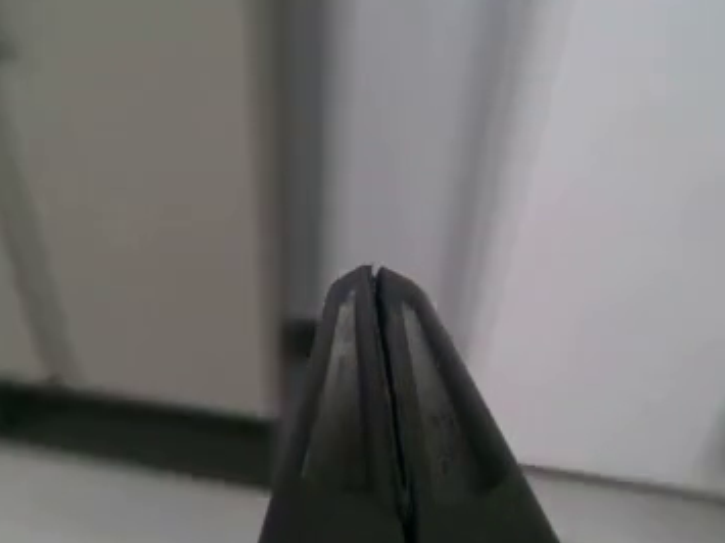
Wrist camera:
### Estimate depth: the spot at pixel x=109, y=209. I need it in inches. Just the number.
18.9

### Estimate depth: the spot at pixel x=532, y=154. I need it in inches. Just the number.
16.1

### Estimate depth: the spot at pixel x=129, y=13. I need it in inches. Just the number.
15.6

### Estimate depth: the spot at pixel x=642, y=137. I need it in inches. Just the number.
15.6

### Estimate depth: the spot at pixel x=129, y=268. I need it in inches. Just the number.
20.1

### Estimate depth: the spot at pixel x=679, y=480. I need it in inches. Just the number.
22.5

